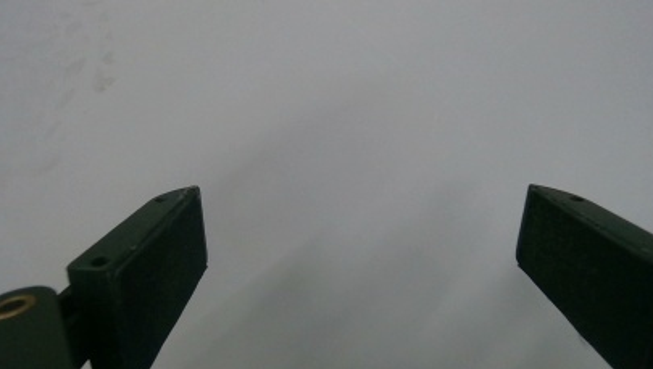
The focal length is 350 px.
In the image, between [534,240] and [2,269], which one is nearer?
[534,240]

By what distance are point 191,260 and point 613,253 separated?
0.09 m

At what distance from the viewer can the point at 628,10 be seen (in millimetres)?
169

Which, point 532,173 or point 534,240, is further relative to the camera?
point 532,173

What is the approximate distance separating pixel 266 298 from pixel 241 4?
0.18m

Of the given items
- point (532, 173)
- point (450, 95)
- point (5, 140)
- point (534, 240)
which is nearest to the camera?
point (534, 240)

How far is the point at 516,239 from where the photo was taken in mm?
123

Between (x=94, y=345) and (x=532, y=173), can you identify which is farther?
(x=532, y=173)

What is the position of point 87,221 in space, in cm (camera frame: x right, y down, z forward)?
(-10.5, 1.6, 15.3)

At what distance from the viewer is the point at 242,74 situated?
185 mm

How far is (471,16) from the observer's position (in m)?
0.18

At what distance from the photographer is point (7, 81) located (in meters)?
0.21

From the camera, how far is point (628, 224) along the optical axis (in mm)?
71

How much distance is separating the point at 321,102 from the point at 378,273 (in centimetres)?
8.5

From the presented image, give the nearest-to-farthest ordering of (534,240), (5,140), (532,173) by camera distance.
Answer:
1. (534,240)
2. (532,173)
3. (5,140)

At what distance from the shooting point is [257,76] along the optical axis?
182 mm

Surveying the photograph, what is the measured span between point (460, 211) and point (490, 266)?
2.2cm

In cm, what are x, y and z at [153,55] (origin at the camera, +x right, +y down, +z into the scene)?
(-10.2, -7.6, 20.3)

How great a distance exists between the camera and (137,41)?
0.697 feet

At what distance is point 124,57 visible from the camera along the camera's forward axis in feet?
0.68

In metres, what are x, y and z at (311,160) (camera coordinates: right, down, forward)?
(-0.006, -0.010, 0.151)

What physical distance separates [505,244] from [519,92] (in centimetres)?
7.3

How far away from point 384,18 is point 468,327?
159 millimetres
